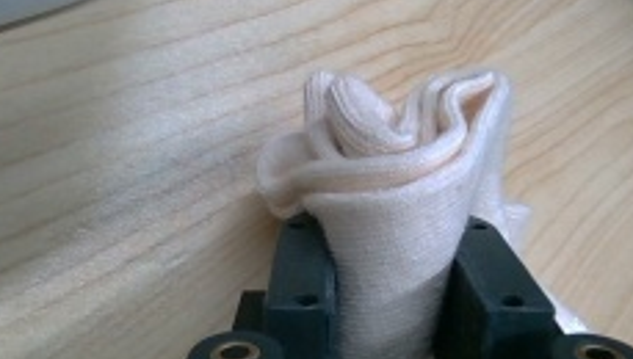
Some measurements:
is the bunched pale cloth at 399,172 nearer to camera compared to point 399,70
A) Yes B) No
A
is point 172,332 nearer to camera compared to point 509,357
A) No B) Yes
A
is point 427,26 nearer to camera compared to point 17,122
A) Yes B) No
B
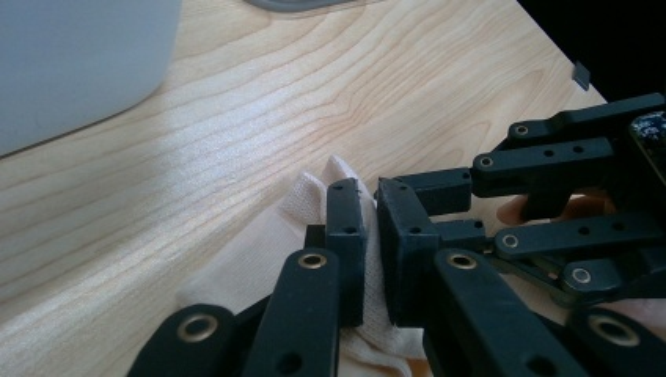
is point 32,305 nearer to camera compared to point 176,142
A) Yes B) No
A
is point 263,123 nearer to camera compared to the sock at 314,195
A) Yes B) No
B
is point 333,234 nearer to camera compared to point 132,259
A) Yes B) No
A
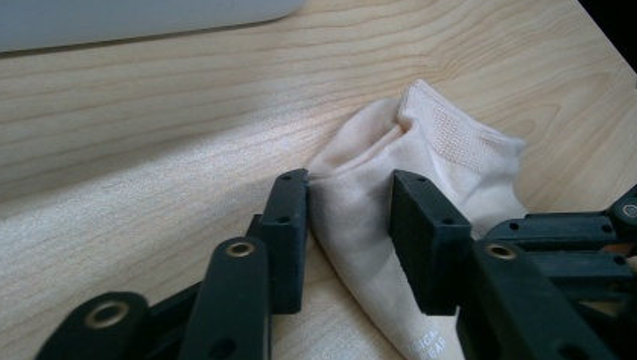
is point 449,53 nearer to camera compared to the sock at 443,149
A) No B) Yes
A
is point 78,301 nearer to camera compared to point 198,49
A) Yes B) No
A
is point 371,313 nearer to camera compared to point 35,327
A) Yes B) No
B
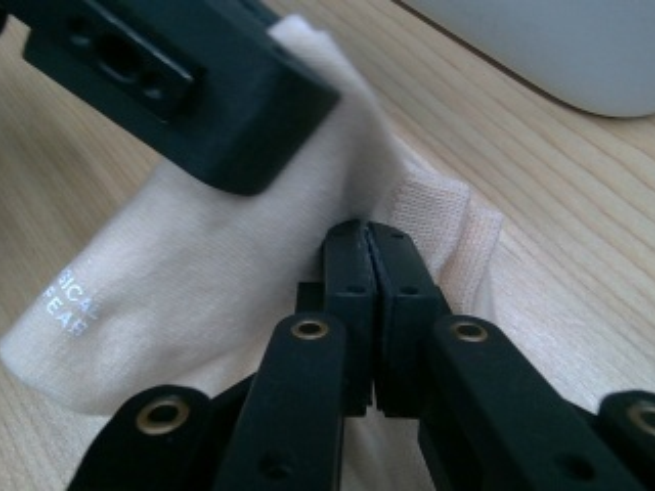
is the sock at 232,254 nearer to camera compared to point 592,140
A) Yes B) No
A
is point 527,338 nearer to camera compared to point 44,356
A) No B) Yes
A
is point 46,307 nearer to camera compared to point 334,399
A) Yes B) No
B
